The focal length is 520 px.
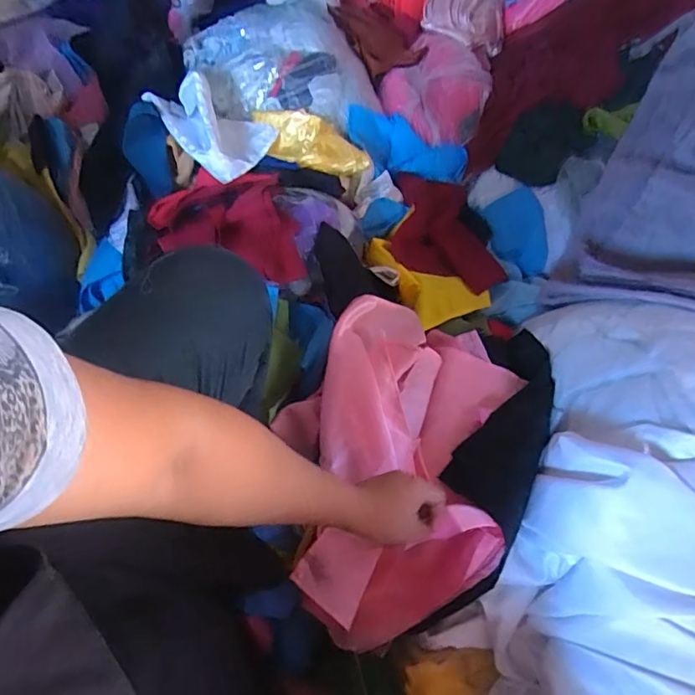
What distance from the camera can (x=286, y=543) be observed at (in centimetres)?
63.7

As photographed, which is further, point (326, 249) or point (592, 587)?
point (326, 249)

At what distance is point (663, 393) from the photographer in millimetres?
630

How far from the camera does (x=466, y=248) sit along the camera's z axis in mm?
1016

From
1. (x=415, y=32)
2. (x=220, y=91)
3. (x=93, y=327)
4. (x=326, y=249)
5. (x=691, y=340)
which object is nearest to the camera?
(x=93, y=327)

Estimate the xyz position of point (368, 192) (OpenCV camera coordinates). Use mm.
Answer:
(43, -312, 1053)

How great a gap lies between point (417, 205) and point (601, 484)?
0.676m

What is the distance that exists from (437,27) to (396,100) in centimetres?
21.7

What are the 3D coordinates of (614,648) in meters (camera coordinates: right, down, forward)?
(0.272, 0.307, 0.535)

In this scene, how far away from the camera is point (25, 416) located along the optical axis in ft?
0.698

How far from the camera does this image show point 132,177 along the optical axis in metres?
1.008

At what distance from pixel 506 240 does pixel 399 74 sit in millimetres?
450

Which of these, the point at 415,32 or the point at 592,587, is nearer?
the point at 592,587

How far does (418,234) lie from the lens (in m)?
1.050

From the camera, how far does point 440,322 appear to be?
86.1 centimetres

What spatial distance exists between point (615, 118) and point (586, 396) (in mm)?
654

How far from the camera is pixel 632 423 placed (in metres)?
0.624

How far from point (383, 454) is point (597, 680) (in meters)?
0.320

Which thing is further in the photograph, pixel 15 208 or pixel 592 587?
pixel 15 208

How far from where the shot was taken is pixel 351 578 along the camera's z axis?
0.627m

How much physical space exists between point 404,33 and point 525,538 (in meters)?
1.181

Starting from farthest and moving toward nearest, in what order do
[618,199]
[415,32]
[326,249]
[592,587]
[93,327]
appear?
[415,32], [618,199], [326,249], [592,587], [93,327]

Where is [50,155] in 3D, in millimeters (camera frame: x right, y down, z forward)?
(-567, -367, 1001)
